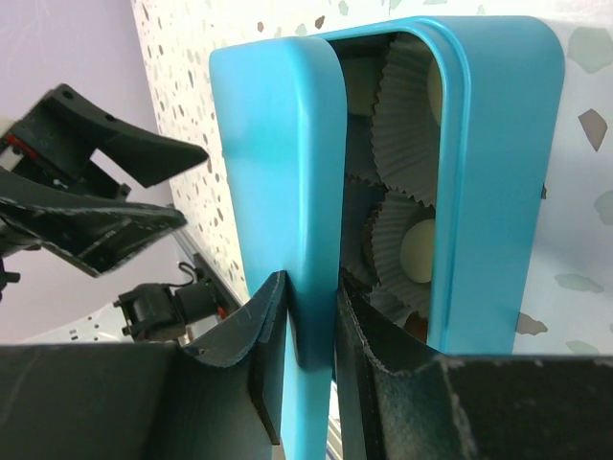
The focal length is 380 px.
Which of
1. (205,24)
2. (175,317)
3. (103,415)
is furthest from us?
(175,317)

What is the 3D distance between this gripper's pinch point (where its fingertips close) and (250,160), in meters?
0.059

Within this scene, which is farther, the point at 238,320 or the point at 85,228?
the point at 85,228

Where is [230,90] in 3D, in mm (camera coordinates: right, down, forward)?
(-40, -70, 181)

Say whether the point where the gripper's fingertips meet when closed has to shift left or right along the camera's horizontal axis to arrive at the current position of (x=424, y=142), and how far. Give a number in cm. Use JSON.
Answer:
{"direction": "right", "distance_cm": 5.0}

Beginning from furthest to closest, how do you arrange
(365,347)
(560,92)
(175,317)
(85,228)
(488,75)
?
(175,317) > (85,228) > (560,92) > (488,75) > (365,347)

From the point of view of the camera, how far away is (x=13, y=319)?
0.715m

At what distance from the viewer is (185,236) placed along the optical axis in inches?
30.05

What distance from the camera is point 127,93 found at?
2.265ft

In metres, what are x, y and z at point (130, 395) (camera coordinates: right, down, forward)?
(-0.016, 0.014, 0.032)

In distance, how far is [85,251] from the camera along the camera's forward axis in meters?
0.269

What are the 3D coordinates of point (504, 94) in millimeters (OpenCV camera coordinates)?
(59, -44, 115)

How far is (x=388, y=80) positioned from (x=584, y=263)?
103 mm

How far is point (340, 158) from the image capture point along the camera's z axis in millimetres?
105

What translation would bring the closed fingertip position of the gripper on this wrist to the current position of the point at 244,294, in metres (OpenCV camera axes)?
(-0.098, 0.066, 0.390)

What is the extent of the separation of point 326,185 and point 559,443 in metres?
0.085

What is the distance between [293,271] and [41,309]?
83.4 centimetres

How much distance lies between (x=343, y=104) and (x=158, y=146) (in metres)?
0.241

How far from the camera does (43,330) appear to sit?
75.6cm

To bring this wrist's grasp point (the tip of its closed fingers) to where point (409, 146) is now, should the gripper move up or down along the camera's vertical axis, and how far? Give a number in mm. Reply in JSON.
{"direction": "up", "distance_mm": 57}

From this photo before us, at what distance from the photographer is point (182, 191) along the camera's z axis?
0.685 meters

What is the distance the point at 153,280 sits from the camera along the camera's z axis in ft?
2.897

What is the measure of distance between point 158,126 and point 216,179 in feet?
0.948

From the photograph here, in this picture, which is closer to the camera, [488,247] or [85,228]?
[488,247]

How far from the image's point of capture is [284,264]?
0.438 feet

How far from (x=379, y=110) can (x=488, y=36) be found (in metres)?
0.050

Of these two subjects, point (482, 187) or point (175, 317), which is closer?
point (482, 187)
